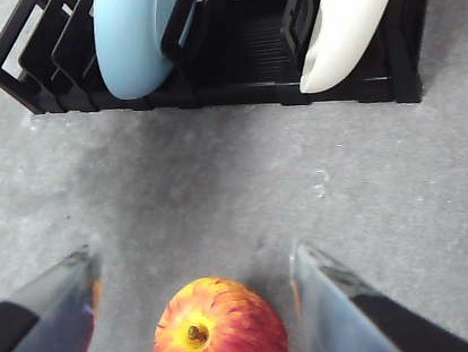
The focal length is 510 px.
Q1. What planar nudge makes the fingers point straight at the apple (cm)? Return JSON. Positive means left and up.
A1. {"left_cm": -1.3, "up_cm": -11.0}

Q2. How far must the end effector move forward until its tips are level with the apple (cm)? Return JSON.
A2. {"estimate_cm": 9.6}

